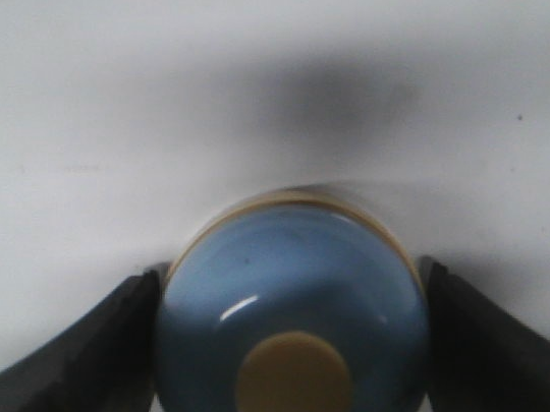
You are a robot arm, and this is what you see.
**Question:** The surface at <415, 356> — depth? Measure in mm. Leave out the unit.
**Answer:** 97

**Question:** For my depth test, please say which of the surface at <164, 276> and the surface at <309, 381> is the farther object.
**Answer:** surface at <164, 276>

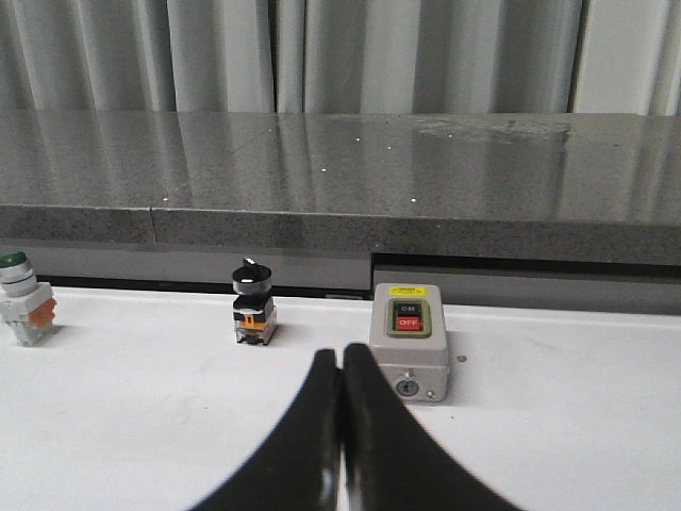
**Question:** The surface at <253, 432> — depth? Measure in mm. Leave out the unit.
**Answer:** 371

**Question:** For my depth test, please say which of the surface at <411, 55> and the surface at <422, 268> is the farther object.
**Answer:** surface at <411, 55>

